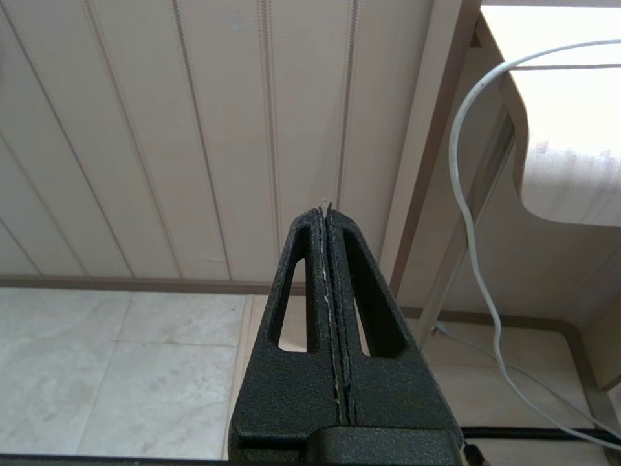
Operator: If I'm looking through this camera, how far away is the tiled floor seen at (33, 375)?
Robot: The tiled floor seen at (33, 375) appears at a camera distance of 0.816 m.
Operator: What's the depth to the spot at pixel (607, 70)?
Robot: The z-distance from the camera to the spot at pixel (607, 70) is 0.316 m.
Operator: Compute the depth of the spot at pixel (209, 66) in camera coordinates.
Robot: The distance between the lens and the spot at pixel (209, 66) is 0.601 m.
